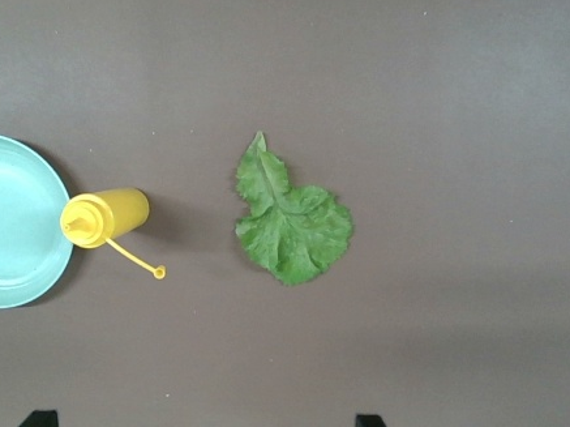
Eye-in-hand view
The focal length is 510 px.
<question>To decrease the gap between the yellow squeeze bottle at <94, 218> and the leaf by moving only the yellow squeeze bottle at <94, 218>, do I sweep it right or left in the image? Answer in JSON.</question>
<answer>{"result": "right"}</answer>
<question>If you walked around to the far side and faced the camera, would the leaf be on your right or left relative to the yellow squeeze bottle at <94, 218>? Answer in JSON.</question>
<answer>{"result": "left"}</answer>
